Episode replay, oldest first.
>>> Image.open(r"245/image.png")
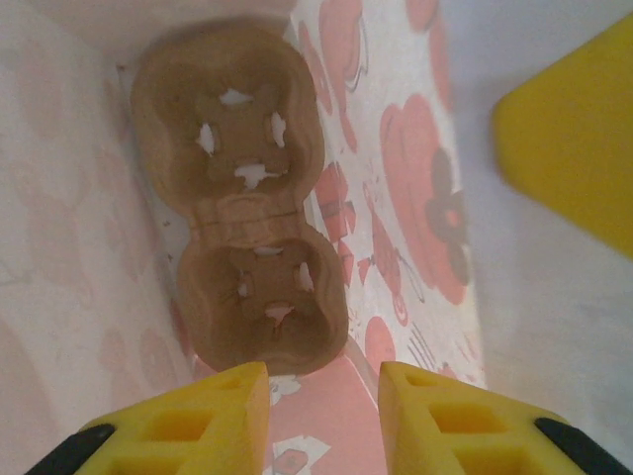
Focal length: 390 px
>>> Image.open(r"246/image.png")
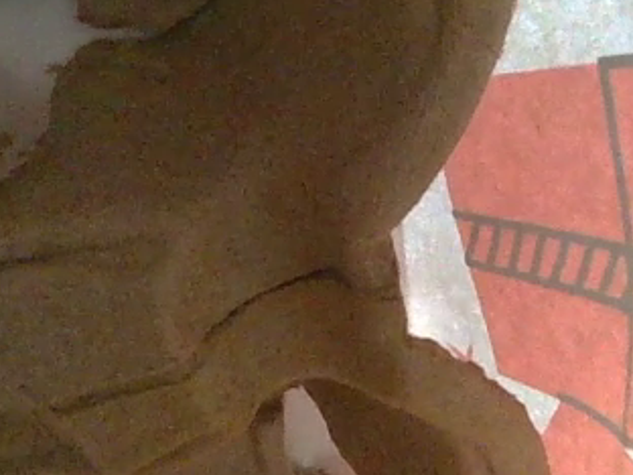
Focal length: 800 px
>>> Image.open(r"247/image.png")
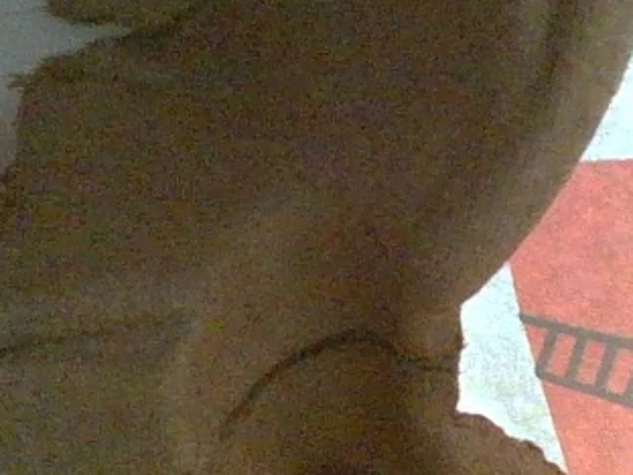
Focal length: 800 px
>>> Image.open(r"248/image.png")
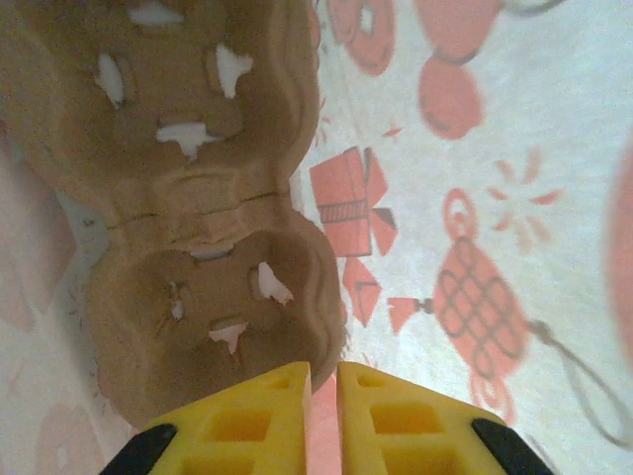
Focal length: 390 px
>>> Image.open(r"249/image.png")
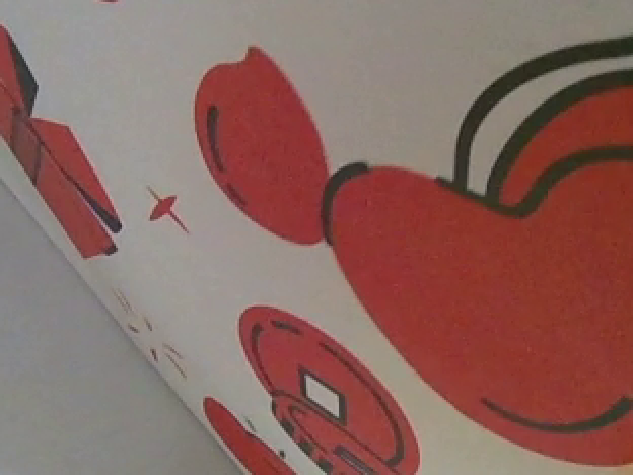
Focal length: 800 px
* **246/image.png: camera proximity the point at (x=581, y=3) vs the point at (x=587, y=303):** point at (x=581, y=3)
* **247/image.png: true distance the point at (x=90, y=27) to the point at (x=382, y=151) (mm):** 32
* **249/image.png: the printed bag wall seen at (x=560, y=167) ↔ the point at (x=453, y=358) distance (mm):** 36
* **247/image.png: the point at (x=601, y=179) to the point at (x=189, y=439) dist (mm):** 72
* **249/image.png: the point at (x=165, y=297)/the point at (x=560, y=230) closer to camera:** point at (x=560, y=230)
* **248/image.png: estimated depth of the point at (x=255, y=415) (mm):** 71
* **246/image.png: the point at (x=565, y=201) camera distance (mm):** 145
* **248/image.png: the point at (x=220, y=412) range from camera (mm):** 70
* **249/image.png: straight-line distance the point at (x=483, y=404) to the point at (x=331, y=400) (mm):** 37
